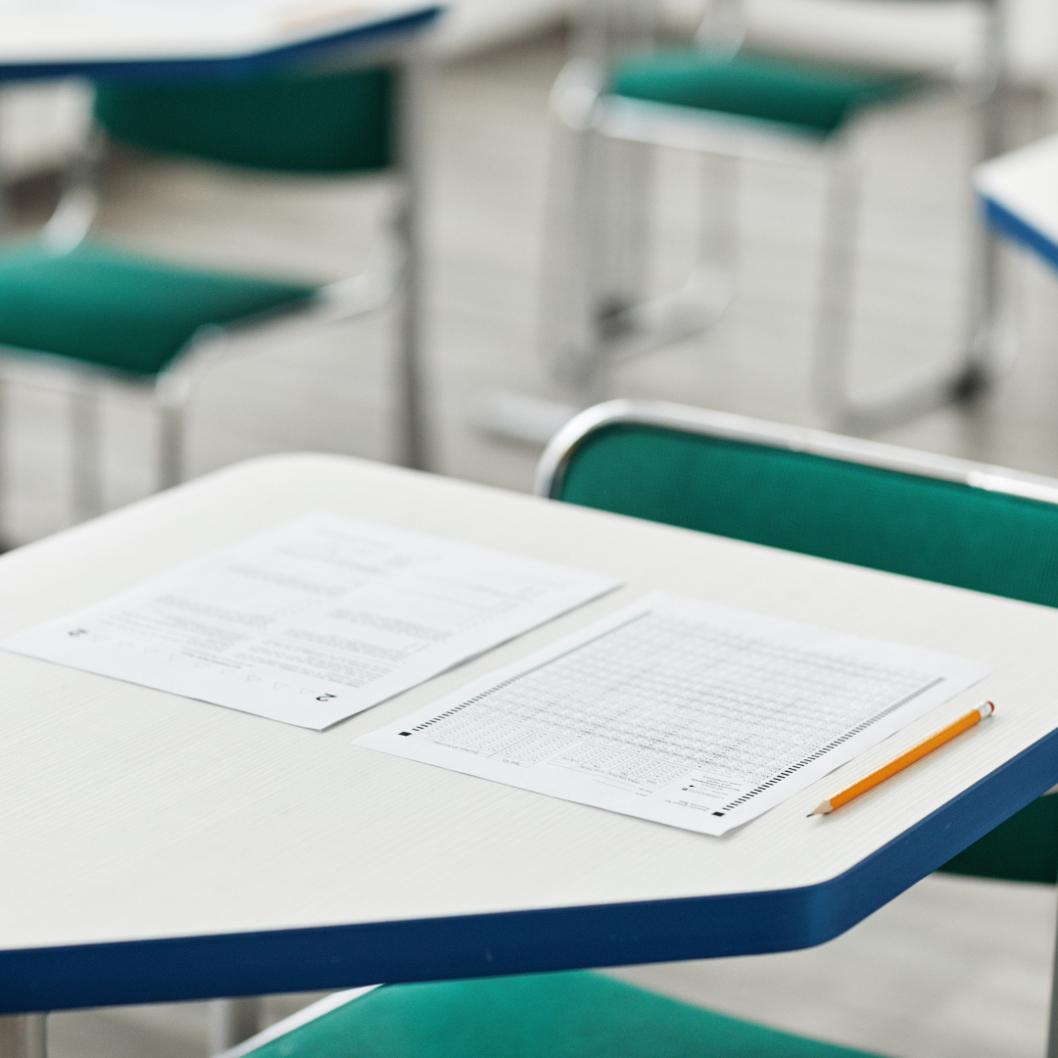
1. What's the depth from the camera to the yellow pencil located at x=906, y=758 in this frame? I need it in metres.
1.570 metres.
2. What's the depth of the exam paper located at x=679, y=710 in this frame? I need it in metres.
1.631 metres.
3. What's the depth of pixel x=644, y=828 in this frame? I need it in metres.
1.533 metres.
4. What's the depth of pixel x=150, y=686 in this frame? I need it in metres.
1.646 metres.
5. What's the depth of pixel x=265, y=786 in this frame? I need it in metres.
1.564 metres.
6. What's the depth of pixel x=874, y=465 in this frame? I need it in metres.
1.917 metres.
